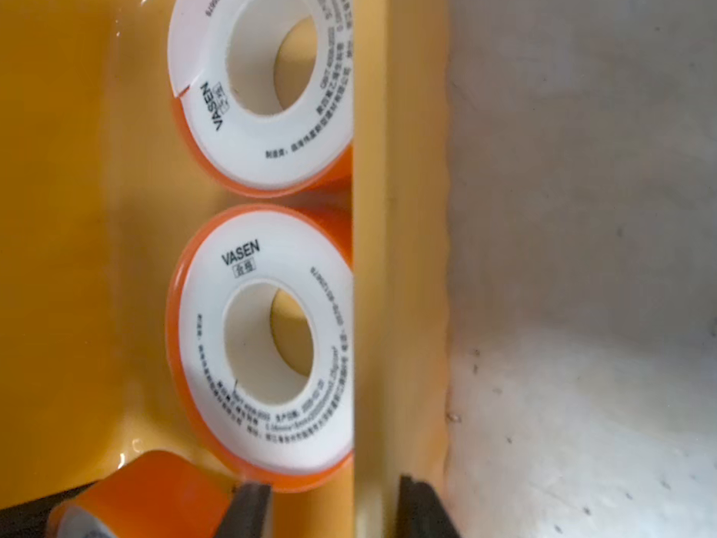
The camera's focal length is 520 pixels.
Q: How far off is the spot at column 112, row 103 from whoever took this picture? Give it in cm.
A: Roughly 18.9 cm.
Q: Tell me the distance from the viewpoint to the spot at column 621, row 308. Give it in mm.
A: 126 mm or so.
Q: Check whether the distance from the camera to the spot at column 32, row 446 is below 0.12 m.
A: nope
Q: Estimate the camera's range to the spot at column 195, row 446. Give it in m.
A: Close to 0.188 m.
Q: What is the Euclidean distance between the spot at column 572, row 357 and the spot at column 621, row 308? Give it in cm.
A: Around 1.6 cm, point to point.
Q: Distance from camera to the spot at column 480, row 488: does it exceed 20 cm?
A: nope
